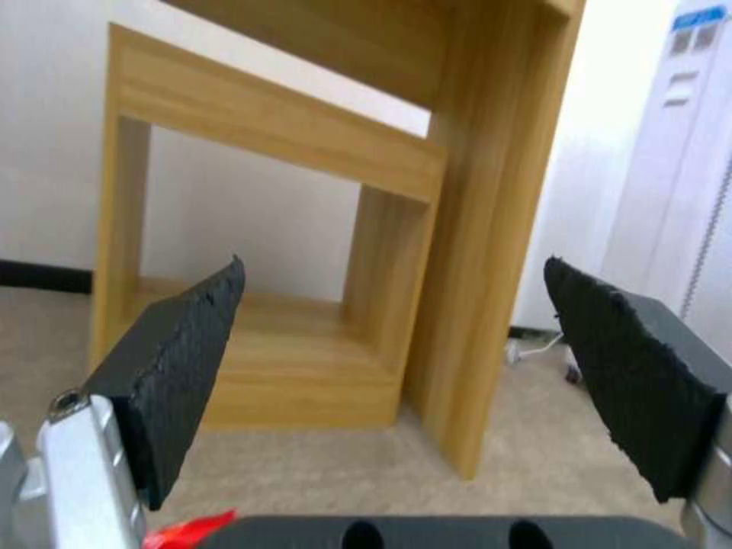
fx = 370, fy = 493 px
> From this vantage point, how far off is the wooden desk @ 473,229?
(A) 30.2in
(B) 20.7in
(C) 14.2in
A
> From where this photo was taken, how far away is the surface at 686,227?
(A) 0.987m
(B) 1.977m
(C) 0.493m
A
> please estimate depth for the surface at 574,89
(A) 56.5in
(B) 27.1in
A
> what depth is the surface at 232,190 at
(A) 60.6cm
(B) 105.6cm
B
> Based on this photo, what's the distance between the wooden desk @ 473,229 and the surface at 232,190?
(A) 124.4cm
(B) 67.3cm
B
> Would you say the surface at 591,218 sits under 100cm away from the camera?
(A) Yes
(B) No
B
